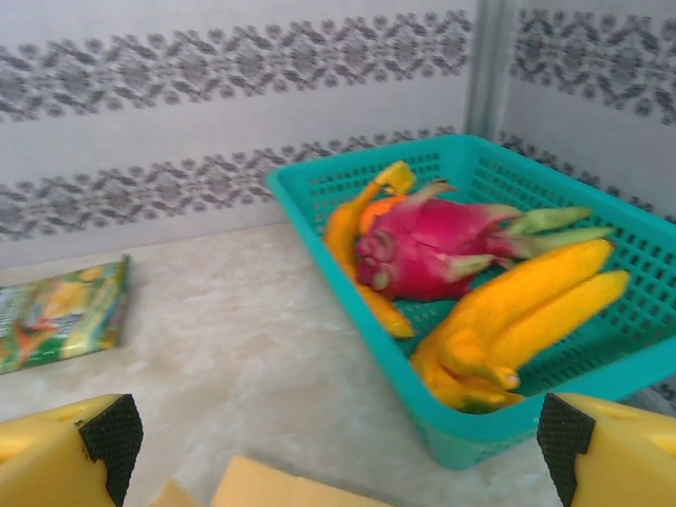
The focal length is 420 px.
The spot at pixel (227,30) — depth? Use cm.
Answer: 42.9 cm.
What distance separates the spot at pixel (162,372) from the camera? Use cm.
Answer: 35.6 cm.
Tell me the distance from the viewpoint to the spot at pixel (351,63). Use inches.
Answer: 18.8 in.
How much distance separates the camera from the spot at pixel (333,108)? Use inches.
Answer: 19.6 in.
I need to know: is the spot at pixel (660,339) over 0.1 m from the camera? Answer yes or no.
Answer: Yes.
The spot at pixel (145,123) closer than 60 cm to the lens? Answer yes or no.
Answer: Yes.
